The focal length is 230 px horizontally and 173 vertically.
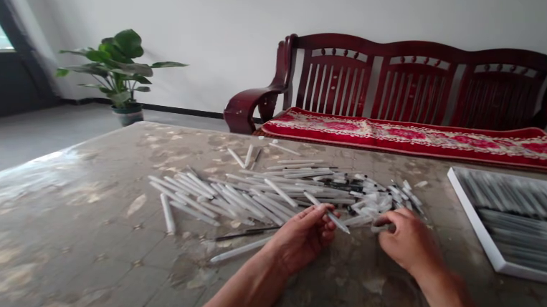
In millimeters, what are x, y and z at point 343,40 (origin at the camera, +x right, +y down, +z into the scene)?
(394, -881, 1145)

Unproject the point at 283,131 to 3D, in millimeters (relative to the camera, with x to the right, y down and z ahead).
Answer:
(50, -139, 1082)

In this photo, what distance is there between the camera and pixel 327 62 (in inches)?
48.90

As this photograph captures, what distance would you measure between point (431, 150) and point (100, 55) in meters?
1.969

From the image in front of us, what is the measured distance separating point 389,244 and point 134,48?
1.999 meters

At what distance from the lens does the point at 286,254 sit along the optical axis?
14.02 inches

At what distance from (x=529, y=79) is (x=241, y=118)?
1.648 m

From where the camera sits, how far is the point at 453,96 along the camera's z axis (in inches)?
43.20

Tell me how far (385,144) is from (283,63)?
0.916 meters

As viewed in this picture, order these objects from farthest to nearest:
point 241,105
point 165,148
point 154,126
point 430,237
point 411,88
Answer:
1. point 411,88
2. point 241,105
3. point 154,126
4. point 165,148
5. point 430,237

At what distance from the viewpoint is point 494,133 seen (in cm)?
108.9

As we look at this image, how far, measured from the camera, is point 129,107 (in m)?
1.943

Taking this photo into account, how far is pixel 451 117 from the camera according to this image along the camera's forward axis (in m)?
1.169

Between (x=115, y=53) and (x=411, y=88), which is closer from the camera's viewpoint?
(x=411, y=88)

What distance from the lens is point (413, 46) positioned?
3.390 ft

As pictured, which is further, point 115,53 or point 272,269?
point 115,53

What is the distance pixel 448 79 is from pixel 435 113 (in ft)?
0.946

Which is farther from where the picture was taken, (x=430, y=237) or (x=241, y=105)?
(x=241, y=105)

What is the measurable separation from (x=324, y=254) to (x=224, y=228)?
0.181m

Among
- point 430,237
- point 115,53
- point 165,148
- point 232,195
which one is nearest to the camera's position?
point 430,237

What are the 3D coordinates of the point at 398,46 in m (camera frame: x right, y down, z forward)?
(0.710, -0.817, 1.064)

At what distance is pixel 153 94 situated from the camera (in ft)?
6.183

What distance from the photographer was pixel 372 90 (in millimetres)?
1232
